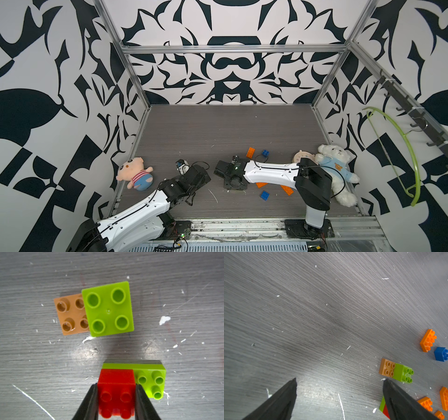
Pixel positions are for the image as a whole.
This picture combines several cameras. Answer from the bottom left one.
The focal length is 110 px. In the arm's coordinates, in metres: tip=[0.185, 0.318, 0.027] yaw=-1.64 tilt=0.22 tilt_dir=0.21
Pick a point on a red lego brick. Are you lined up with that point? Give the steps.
Red lego brick: pixel (116, 381)
Going straight down, the gripper lands at: (121, 389)
Error right in the image ≈ -0.003 m
Error up in the image ≈ 0.013 m
Image right, in the arm's axes = (cos(yaw), sin(yaw)) = (cos(-1.64), sin(-1.64)) = (-0.069, -0.998)
Image up, in the arm's axes = (-sin(yaw), cos(yaw)) = (0.998, -0.069)
Move = error right × image right + error up × image up = -0.003 × (-0.069, -0.998) + 0.013 × (0.998, -0.069) = (0.013, 0.002) m
Goal = tip + move = (0.185, 0.318) + (0.013, 0.002) = (0.198, 0.320) m
Length of the move = √(0.013² + 0.002²) = 0.013 m
Lined up (within 0.02 m)? 0.013 < 0.02, so yes
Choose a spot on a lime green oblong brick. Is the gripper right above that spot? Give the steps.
Lime green oblong brick: pixel (151, 377)
Going straight down, the gripper lands at: (121, 389)
Error right in the image ≈ 0.028 m
Error up in the image ≈ 0.005 m
Image right, in the arm's axes = (cos(yaw), sin(yaw)) = (cos(-1.64), sin(-1.64)) = (-0.069, -0.998)
Image up, in the arm's axes = (-sin(yaw), cos(yaw)) = (0.998, -0.069)
Move = error right × image right + error up × image up = 0.028 × (-0.069, -0.998) + 0.005 × (0.998, -0.069) = (0.003, -0.028) m
Goal = tip + move = (0.185, 0.318) + (0.003, -0.028) = (0.188, 0.290) m
Length of the move = √(0.003² + (-0.028)²) = 0.028 m
Lined up (within 0.02 m)? 0.028 ≥ 0.02, so no
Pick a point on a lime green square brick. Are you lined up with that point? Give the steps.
Lime green square brick: pixel (107, 309)
Going straight down, the gripper lands at: (121, 389)
Error right in the image ≈ -0.008 m
Error up in the image ≈ 0.067 m
Image right, in the arm's axes = (cos(yaw), sin(yaw)) = (cos(-1.64), sin(-1.64)) = (-0.069, -0.998)
Image up, in the arm's axes = (-sin(yaw), cos(yaw)) = (0.998, -0.069)
Move = error right × image right + error up × image up = -0.008 × (-0.069, -0.998) + 0.067 × (0.998, -0.069) = (0.067, 0.003) m
Goal = tip + move = (0.185, 0.318) + (0.067, 0.003) = (0.252, 0.321) m
Length of the move = √(0.067² + 0.003²) = 0.067 m
Lined up (within 0.02 m)? 0.067 ≥ 0.02, so no
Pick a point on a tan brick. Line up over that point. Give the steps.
Tan brick: pixel (70, 315)
Going straight down, the gripper lands at: (121, 389)
Error right in the image ≈ -0.043 m
Error up in the image ≈ 0.060 m
Image right, in the arm's axes = (cos(yaw), sin(yaw)) = (cos(-1.64), sin(-1.64)) = (-0.069, -0.998)
Image up, in the arm's axes = (-sin(yaw), cos(yaw)) = (0.998, -0.069)
Move = error right × image right + error up × image up = -0.043 × (-0.069, -0.998) + 0.060 × (0.998, -0.069) = (0.063, 0.039) m
Goal = tip + move = (0.185, 0.318) + (0.063, 0.039) = (0.248, 0.357) m
Length of the move = √(0.063² + 0.039²) = 0.074 m
Lined up before moving (within 0.02 m)? 0.074 ≥ 0.02, so no
